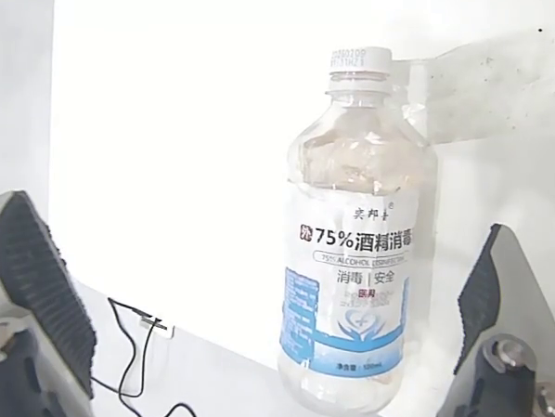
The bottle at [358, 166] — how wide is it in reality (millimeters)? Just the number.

61

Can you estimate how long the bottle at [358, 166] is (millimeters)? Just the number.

176

